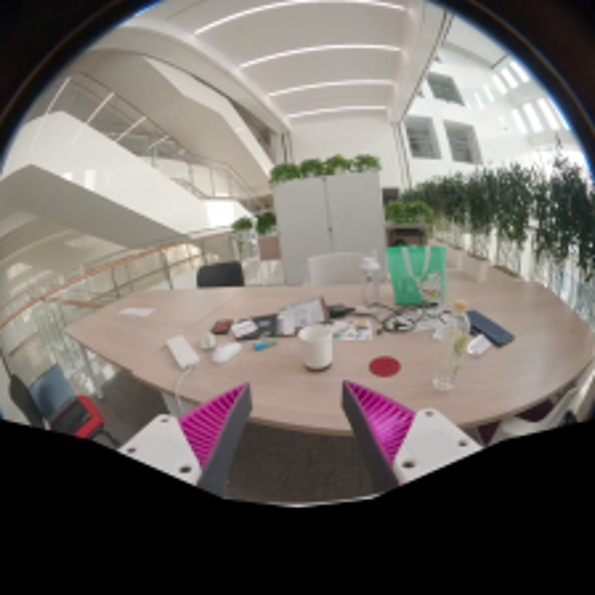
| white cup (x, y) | [317, 346] |
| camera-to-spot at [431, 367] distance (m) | 0.536 |
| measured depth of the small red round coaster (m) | 0.572 |
